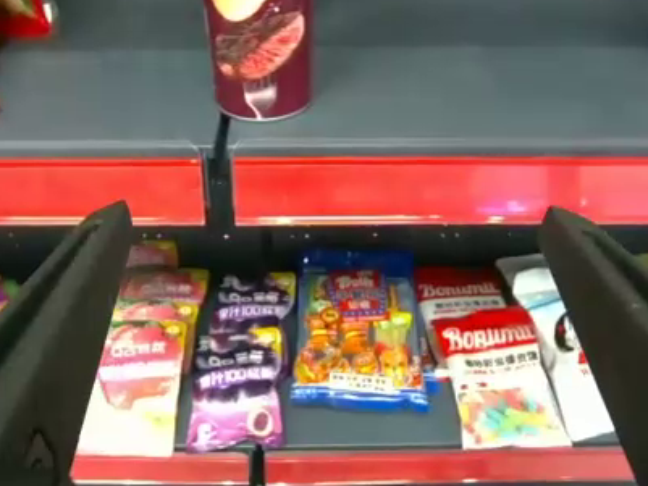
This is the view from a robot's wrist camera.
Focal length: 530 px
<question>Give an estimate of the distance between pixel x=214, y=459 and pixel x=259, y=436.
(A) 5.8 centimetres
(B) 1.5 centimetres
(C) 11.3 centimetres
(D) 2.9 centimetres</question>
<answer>(A)</answer>
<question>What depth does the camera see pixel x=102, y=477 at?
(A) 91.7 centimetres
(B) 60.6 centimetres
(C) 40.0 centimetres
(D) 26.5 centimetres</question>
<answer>(B)</answer>
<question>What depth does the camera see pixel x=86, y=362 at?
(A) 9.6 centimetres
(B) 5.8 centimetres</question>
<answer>(A)</answer>
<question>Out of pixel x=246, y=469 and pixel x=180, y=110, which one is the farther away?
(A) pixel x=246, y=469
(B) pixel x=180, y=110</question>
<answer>(A)</answer>
